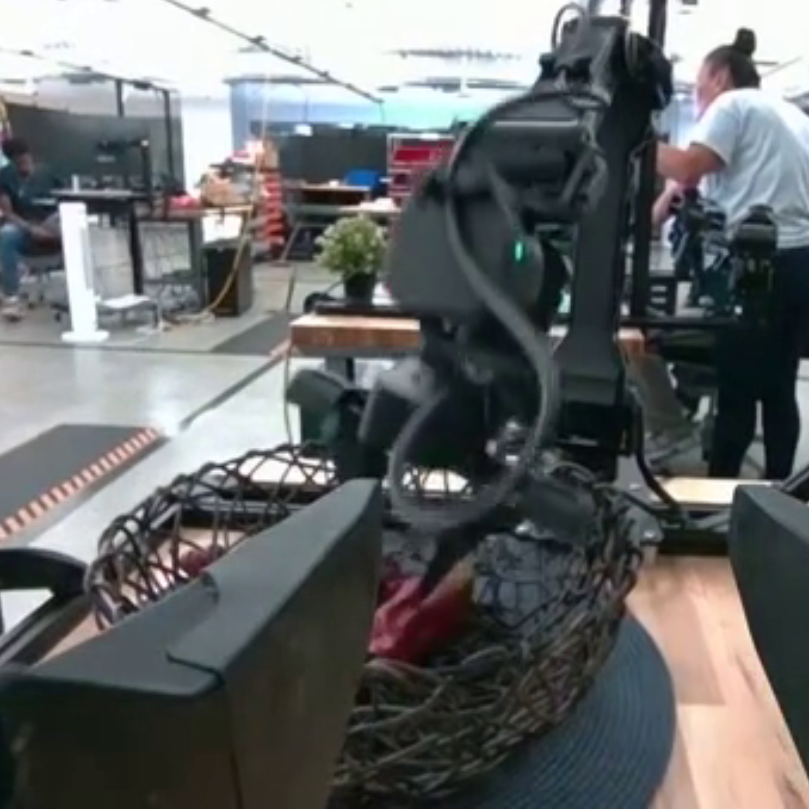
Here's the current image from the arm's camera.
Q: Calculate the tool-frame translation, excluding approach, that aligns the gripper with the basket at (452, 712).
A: 34 mm left; 212 mm down
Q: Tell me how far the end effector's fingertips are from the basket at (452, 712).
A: ~287 mm
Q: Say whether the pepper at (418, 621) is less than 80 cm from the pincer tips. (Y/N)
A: Y
